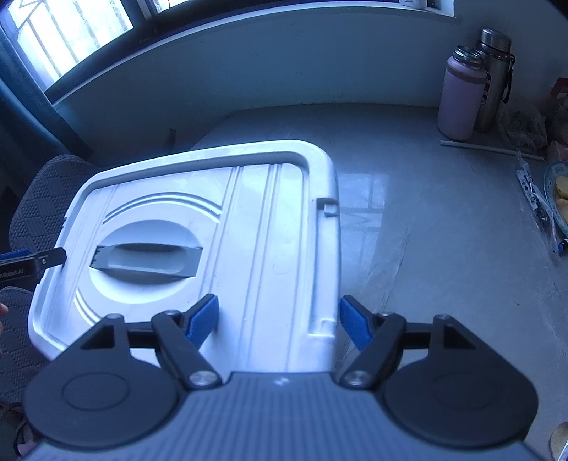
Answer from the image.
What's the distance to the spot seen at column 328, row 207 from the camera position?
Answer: 16.1 cm
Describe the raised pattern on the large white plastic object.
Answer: Straight ridges and curved arcs
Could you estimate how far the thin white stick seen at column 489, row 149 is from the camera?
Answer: 40.9 cm
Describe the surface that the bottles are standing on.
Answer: A smooth, shiny grey tabletop
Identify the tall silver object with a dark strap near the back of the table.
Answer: It is a metal bottle or flask.
